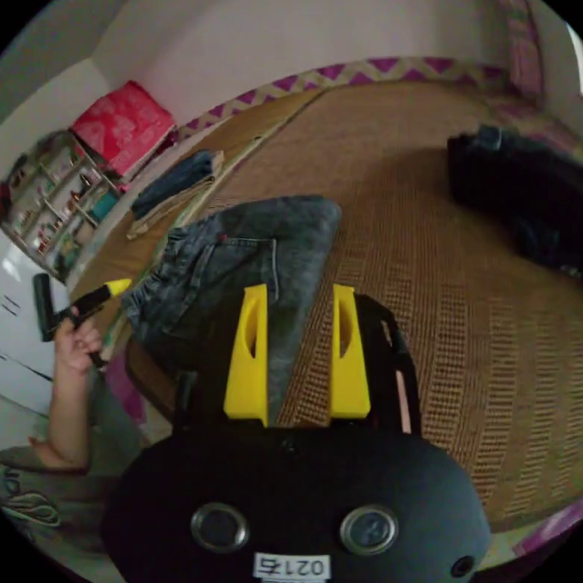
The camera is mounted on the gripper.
The range from the camera to pixel column 431, row 232 is 10 inches.
The depth of the tan woven mat located at column 462, row 311 is 8 inches.
The distance between the lens and pixel column 371, row 164 is 15 inches.
Seen from the camera, pixel column 406, row 125 lies further off than pixel column 126, row 366 by about 4 inches.
The range from the camera to pixel column 200, row 201 is 23 inches.
